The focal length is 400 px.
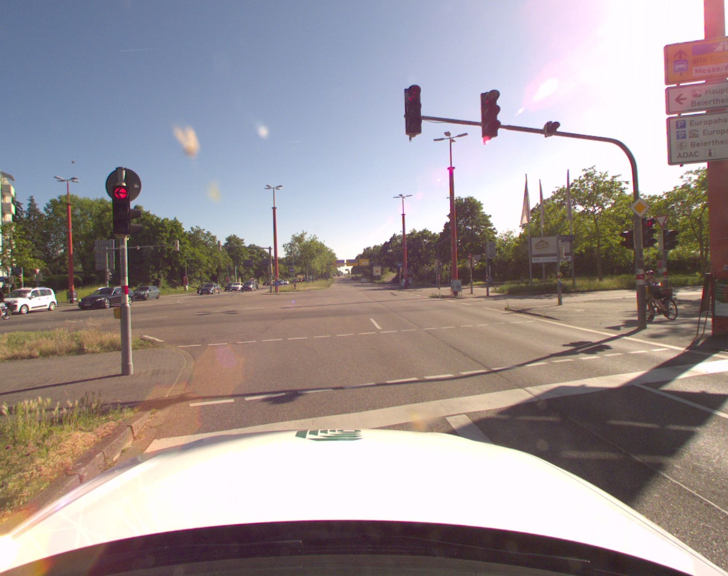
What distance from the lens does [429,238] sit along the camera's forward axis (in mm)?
74078

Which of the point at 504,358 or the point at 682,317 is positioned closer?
the point at 504,358

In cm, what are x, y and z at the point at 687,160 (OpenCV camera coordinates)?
(770, -304, 1045)

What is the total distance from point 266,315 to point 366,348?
369 inches

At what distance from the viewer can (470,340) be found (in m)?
10.3

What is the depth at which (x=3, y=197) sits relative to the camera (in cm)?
5635

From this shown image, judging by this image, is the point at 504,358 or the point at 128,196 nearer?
the point at 128,196

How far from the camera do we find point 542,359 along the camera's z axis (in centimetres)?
780

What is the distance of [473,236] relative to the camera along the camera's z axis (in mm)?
63793

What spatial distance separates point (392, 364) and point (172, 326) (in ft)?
30.5

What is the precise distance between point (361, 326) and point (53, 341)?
8.40 metres

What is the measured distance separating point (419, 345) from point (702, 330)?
25.4 feet

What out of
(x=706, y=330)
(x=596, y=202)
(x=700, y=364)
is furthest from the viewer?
(x=596, y=202)

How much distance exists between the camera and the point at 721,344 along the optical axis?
9557 mm

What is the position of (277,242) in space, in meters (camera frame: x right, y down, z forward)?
(-10.65, -5.34, 47.36)

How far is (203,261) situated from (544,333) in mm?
72400

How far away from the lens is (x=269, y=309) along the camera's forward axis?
815 inches

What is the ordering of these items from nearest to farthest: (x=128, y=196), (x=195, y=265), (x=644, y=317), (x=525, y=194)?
(x=128, y=196)
(x=644, y=317)
(x=525, y=194)
(x=195, y=265)

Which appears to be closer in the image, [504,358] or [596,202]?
[504,358]

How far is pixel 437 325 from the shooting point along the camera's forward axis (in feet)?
43.9

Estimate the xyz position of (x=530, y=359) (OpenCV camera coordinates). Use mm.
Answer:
(2988, 1295, 7739)

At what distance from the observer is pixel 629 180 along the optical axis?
3688 cm

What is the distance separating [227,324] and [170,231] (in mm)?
56096
